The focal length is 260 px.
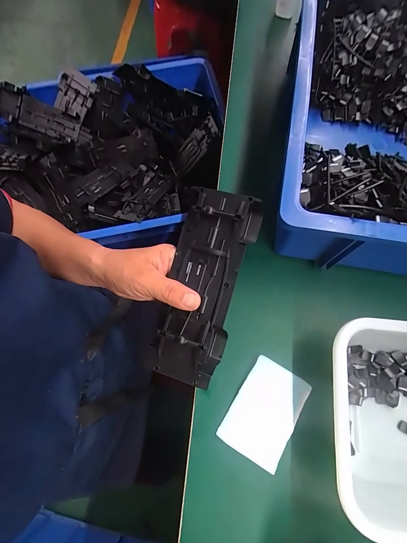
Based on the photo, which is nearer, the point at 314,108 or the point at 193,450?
the point at 193,450

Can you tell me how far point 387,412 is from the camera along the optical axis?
0.28 m

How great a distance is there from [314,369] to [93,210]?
0.53m

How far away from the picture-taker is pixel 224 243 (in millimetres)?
259

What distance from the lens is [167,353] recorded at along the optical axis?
26.3cm

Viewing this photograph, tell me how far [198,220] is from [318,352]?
8.77 inches

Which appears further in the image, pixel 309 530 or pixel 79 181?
pixel 79 181

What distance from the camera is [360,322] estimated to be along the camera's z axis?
10.27 inches

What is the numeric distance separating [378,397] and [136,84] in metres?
0.82

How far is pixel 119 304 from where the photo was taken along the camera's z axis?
451mm

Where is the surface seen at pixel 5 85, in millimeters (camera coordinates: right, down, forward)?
(-463, -432, 634)

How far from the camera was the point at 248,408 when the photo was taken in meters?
0.28

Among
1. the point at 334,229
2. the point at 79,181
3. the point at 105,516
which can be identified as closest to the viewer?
the point at 334,229

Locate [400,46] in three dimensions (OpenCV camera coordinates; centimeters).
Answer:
(26.5, -30.1, 36.6)

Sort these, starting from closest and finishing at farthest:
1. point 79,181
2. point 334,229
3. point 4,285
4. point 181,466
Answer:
point 4,285 → point 334,229 → point 181,466 → point 79,181

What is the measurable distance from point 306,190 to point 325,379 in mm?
223

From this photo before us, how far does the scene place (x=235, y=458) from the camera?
0.891 feet

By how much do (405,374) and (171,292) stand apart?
0.28 meters

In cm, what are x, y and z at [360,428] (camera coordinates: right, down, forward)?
(17.4, 17.4, 27.9)

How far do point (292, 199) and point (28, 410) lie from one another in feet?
0.96

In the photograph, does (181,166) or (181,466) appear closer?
(181,466)

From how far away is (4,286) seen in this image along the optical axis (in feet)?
0.70

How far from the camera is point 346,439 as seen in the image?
247 millimetres
